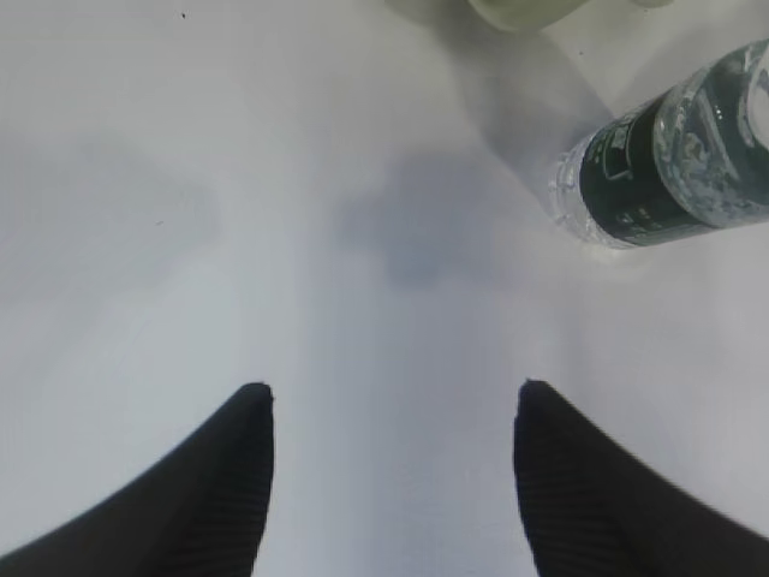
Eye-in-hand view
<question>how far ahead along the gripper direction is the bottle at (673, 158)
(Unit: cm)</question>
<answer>9.6 centimetres.</answer>
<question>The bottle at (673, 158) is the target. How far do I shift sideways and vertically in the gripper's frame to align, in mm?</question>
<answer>Right 92 millimetres, then up 37 millimetres.</answer>
